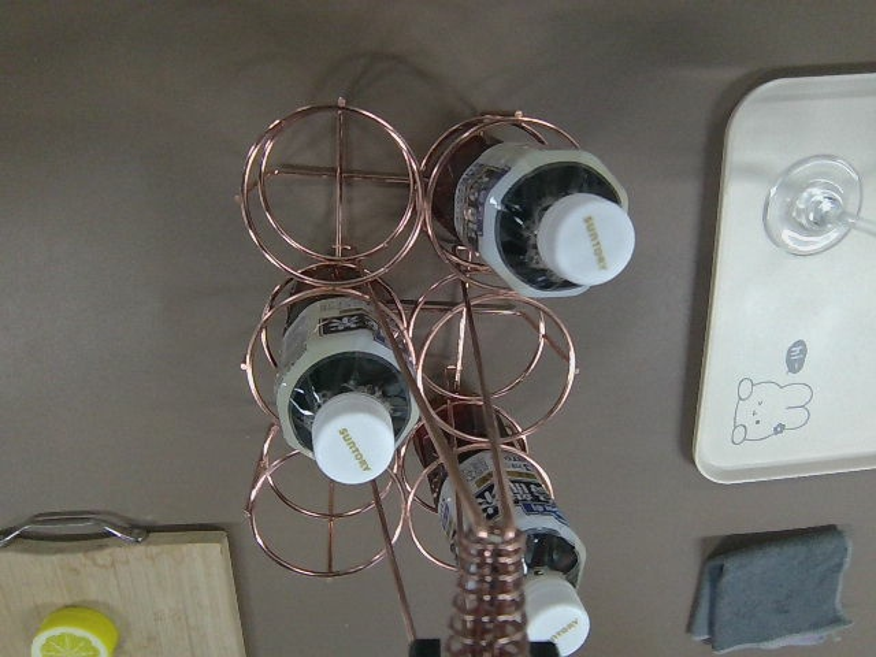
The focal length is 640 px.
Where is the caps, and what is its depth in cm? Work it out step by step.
Position in the image: (585, 238)
Edges: (542, 218), (628, 260)
Size in pixels = √((628 − 542)² + (260 − 218)²) = 96 px
Actual size ≈ 3.7 cm
Distance from the camera = focal length × actual size ÷ size in pixels = 640 × 3.7 ÷ 96 = 24.7 cm
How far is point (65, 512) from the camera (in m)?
0.479
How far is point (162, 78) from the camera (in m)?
0.378
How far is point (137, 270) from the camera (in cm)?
41.9
